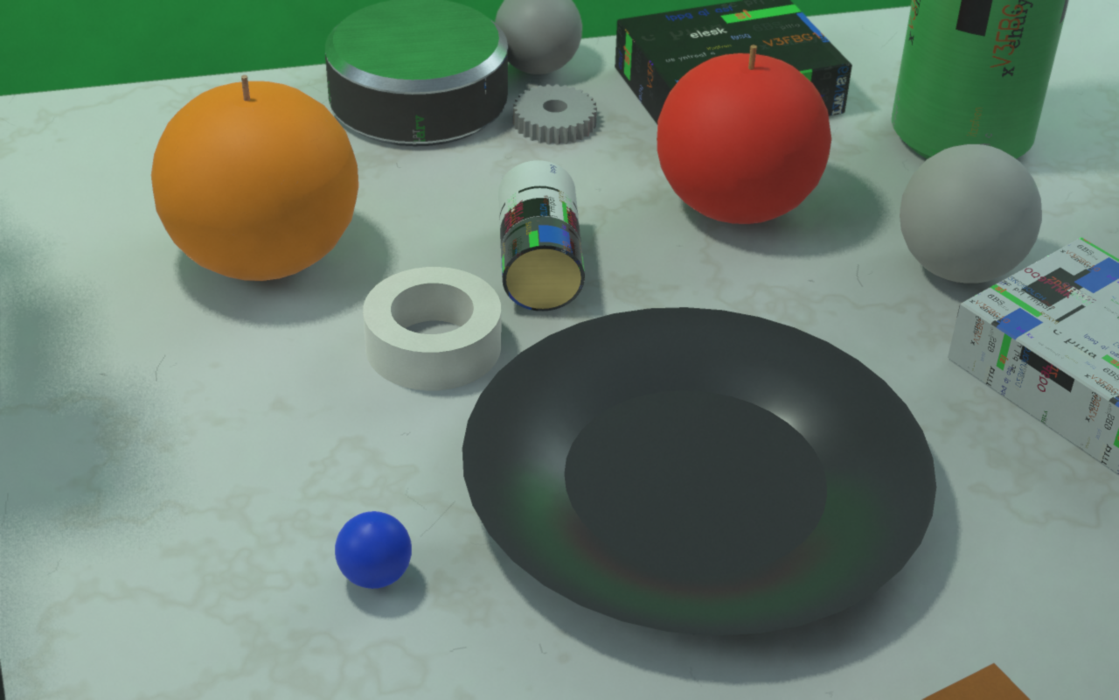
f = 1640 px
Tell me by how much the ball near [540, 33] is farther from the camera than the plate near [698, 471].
19.0 centimetres
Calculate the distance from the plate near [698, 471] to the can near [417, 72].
25.2 centimetres
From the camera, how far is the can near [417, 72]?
73.7 centimetres
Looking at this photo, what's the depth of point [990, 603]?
54.7 centimetres
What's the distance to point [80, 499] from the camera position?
57.4 centimetres
